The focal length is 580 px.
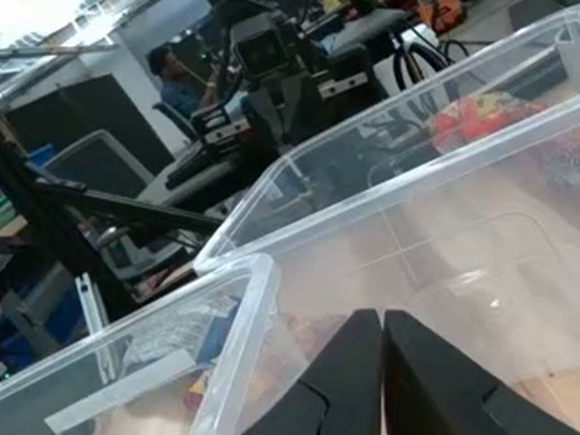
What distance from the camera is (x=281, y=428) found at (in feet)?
0.207

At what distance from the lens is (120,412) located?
342mm

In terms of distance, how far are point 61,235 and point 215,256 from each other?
0.514 m

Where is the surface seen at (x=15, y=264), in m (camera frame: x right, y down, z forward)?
(-0.433, 0.075, 0.949)

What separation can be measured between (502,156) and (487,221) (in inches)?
1.55

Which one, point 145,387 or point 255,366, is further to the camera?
point 145,387

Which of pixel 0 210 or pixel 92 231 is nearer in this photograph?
pixel 92 231

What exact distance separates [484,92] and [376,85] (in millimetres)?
210

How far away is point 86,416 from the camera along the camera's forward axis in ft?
1.140

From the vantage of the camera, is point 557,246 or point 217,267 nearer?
point 557,246

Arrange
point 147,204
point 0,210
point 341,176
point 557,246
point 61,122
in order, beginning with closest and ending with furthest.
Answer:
point 557,246 → point 341,176 → point 147,204 → point 0,210 → point 61,122

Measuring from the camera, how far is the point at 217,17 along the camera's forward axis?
0.623 m

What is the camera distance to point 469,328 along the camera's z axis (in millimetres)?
321

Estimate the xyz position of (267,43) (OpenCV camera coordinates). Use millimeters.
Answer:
(-21, -173, 593)

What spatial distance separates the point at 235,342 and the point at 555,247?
0.166 meters

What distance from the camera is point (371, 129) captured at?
1.482 feet

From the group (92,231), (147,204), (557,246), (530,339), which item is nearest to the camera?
(557,246)

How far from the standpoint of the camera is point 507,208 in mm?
272

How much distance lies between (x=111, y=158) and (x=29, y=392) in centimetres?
262.2

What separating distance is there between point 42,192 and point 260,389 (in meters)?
0.642

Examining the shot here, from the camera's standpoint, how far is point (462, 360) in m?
0.081

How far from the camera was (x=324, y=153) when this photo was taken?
469 millimetres

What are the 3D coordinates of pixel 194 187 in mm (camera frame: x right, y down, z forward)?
(-205, -65, 1288)
